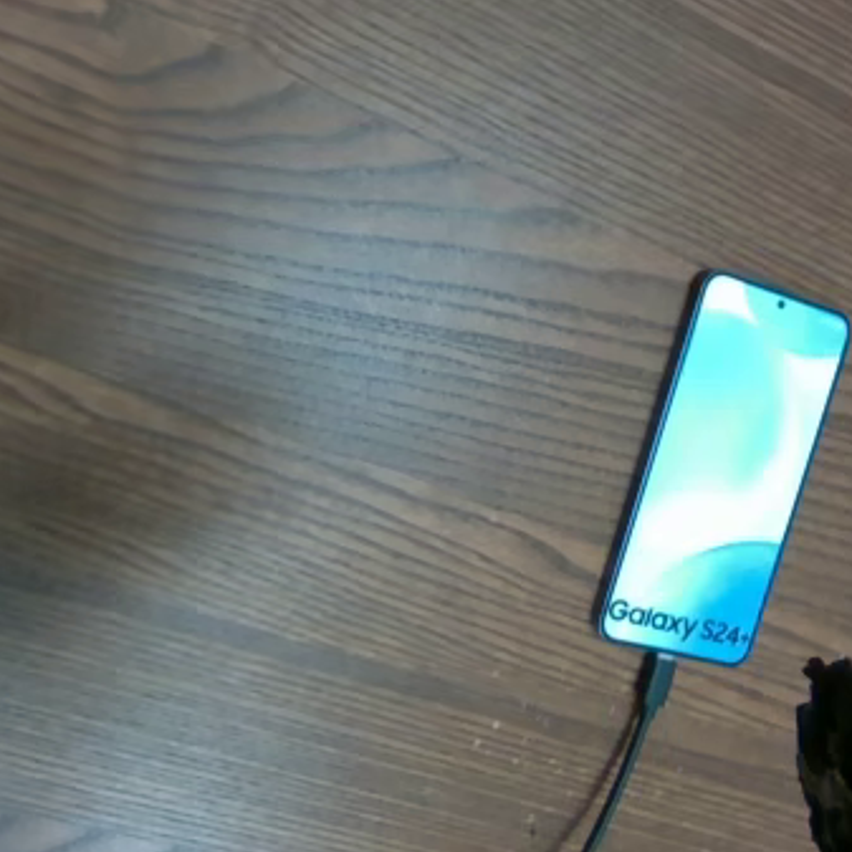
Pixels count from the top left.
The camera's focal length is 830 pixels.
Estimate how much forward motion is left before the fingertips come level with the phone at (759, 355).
24.3 cm.
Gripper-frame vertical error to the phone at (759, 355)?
Down: 5.1 cm.
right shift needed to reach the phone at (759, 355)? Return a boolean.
True
